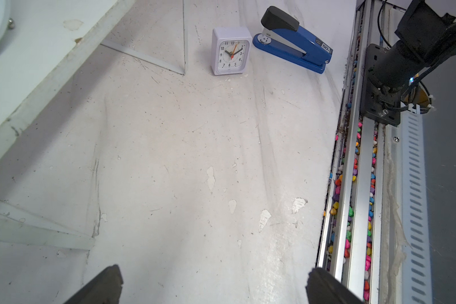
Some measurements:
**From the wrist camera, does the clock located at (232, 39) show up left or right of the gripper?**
Hmm, right.

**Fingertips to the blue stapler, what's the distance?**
0.422 m, roughly.

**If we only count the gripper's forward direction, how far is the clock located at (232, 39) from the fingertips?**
That'd be 0.293 m.

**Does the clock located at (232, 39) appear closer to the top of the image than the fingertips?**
Yes.

